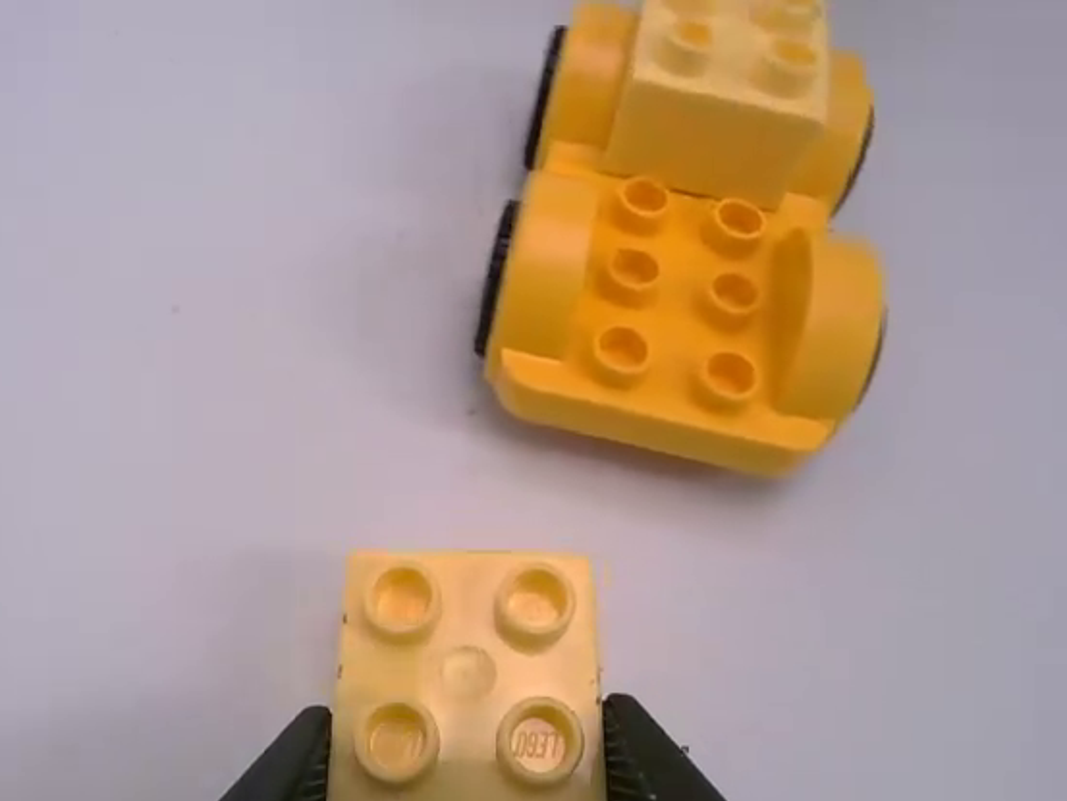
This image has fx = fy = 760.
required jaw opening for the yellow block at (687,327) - 55mm
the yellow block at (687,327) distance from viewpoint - 118mm
